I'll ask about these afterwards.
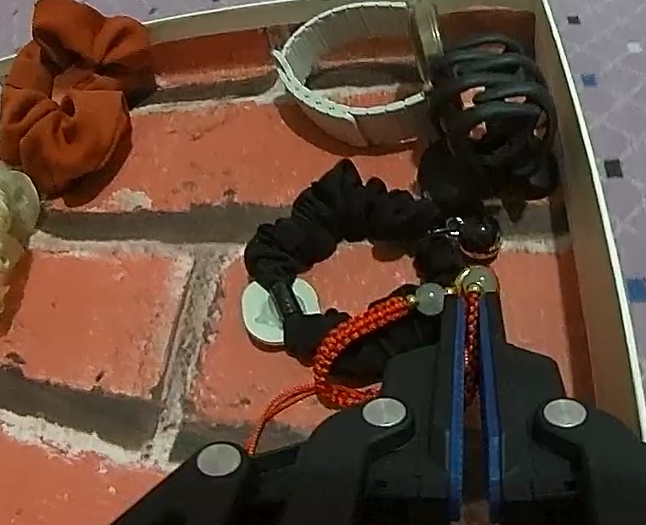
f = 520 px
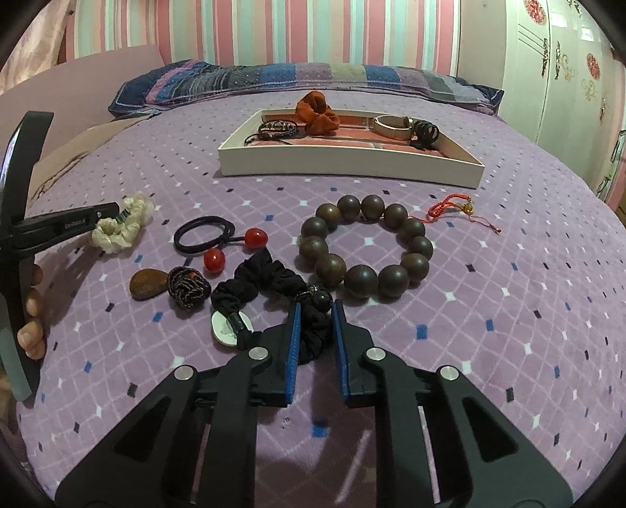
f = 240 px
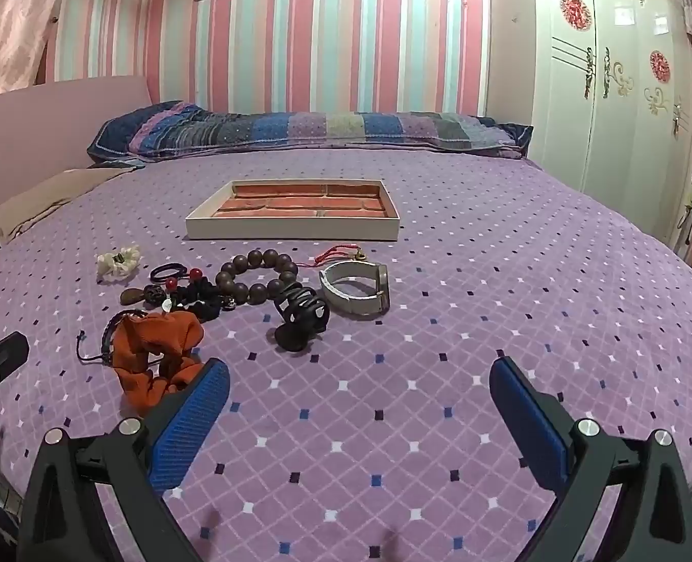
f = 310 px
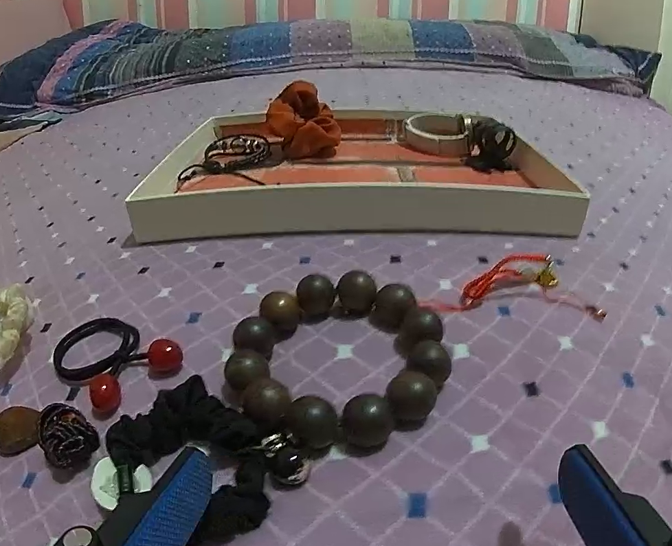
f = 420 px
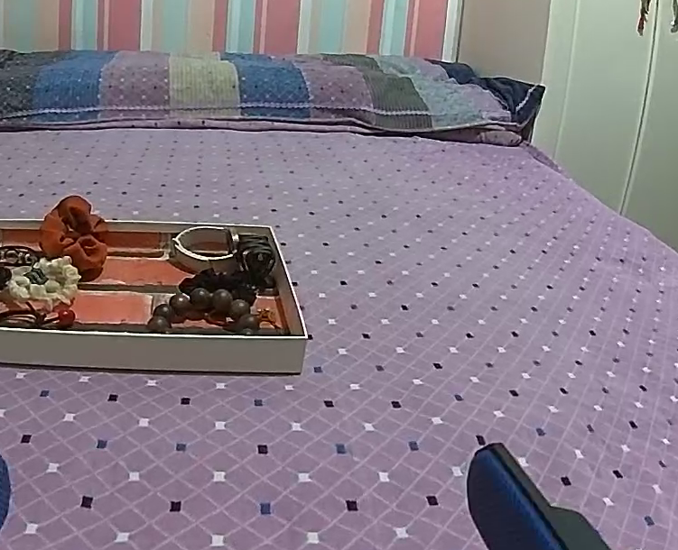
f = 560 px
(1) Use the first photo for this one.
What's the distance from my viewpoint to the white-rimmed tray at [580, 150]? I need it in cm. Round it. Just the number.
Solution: 13
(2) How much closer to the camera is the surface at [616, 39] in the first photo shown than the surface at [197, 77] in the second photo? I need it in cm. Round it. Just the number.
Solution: 77
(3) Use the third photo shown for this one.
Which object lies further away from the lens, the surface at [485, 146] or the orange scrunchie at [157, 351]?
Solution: surface at [485, 146]
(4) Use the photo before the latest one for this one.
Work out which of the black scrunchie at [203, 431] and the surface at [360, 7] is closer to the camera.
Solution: black scrunchie at [203, 431]
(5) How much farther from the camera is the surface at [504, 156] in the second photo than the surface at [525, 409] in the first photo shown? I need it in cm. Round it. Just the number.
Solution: 30
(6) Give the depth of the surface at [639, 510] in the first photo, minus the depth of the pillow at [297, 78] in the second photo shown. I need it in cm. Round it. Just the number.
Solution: -84
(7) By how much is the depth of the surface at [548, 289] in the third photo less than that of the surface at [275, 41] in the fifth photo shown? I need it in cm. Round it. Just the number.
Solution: 144
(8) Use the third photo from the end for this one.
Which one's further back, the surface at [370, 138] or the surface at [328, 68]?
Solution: surface at [328, 68]
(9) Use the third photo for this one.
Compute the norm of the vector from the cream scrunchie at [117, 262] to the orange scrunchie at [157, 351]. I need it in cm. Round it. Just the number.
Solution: 23
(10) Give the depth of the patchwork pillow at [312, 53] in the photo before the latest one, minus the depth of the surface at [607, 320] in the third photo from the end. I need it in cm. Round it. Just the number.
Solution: 75
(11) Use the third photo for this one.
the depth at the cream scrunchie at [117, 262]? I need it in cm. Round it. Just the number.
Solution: 33
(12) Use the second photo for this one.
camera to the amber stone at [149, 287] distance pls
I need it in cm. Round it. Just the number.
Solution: 14
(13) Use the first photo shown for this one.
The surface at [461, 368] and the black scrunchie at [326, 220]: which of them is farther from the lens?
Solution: black scrunchie at [326, 220]
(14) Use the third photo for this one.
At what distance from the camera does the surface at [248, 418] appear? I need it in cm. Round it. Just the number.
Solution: 21
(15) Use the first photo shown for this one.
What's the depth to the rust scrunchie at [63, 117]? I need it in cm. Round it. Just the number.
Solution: 20
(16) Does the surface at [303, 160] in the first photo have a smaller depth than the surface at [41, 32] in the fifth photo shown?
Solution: yes
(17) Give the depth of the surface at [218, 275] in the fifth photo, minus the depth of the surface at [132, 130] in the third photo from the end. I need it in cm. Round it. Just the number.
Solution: -70
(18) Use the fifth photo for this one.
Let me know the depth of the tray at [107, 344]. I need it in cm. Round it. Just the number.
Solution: 39
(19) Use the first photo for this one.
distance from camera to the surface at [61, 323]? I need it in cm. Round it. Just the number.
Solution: 18
